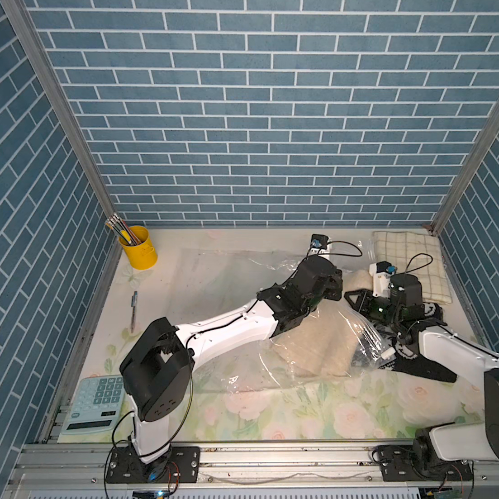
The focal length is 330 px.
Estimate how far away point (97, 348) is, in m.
0.934
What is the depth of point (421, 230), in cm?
124.4
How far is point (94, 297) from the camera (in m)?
1.092
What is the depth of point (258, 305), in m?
0.594
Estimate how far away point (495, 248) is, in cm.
96.3
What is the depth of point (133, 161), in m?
1.053
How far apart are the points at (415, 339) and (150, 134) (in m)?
0.884
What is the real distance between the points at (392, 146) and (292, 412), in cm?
81.5
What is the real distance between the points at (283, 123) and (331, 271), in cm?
53.0
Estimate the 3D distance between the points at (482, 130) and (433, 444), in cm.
86.5
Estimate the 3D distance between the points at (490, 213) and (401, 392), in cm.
58.7
